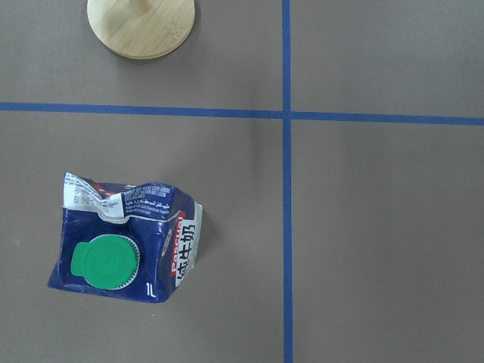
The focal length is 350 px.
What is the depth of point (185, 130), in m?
0.42
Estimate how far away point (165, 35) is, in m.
0.42
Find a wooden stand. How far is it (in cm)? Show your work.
Position in the image: (140, 29)
Edges: (92, 29), (190, 29)
Apparent size = 190 - 92 = 98 px
True size: about 11.6 cm
Depth = focal length * true size / apparent size = 350 * 11.6 / 98 = 41.4 cm
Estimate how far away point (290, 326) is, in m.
0.40
